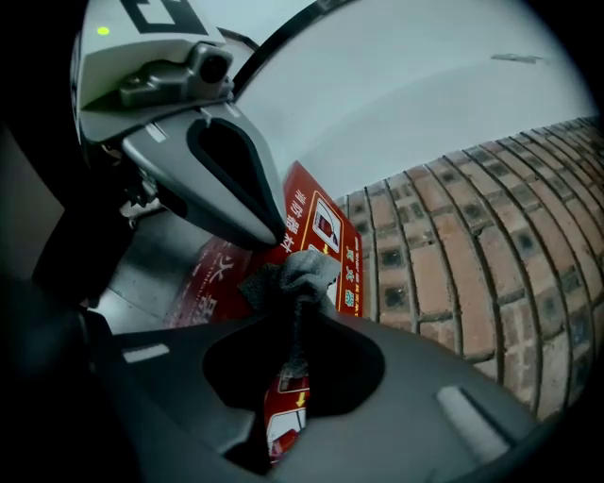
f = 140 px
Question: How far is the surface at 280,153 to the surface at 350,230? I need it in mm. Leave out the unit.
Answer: 487

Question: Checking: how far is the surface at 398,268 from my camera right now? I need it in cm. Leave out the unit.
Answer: 21.6

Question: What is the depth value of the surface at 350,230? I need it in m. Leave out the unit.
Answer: 0.256

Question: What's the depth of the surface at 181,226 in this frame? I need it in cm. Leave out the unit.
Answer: 52.2

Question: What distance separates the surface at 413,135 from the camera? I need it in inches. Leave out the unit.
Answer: 10.3

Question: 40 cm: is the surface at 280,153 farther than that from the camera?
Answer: yes

